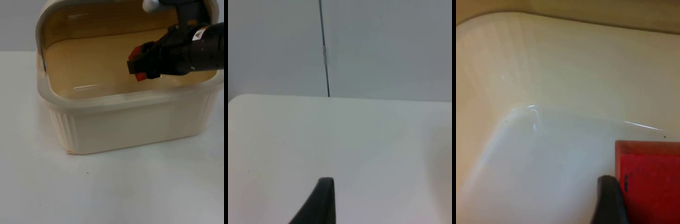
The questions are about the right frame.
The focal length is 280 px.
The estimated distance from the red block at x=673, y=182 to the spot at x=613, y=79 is 19 cm.
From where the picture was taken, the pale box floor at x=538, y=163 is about 30 cm away.
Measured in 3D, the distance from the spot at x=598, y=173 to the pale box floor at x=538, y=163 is 7 cm.
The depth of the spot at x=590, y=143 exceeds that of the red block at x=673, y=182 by 21 cm.
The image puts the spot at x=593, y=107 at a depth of 33 cm.
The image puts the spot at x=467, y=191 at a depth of 29 cm.
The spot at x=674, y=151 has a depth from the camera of 11 cm.
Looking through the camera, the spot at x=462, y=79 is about 27 cm away.
